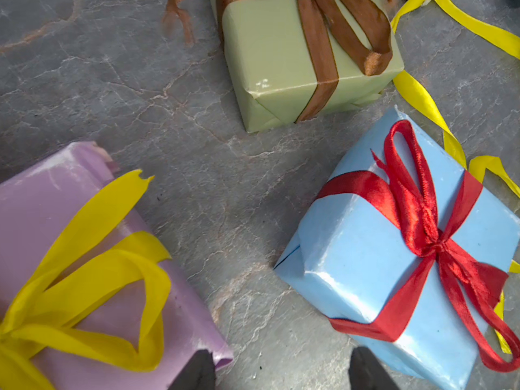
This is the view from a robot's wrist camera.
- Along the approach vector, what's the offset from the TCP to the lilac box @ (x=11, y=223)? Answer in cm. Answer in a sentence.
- The forward offset of the lilac box @ (x=11, y=223) from the gripper's fingertips along the approach axis is 5.1 cm.
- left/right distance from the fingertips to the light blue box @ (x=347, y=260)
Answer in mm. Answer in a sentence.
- To be in line with the light blue box @ (x=347, y=260), the fingertips should slide 43 mm right.
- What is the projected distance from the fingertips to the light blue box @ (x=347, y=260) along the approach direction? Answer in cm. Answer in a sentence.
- Counting only the direction the gripper points, the light blue box @ (x=347, y=260) is ahead of the jaw tips by 7.3 cm.
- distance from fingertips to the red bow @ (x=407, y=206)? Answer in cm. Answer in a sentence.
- The gap from the gripper tips to the red bow @ (x=407, y=206) is around 12.1 cm.
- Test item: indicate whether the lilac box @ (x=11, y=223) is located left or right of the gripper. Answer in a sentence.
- Aligning the TCP with the lilac box @ (x=11, y=223) requires a shift to the left.
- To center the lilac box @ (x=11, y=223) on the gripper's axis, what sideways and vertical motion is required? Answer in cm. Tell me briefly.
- Move 12.6 cm left and 2.4 cm up.
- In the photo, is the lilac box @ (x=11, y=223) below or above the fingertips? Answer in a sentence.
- In the photo, the lilac box @ (x=11, y=223) is above the fingertips.
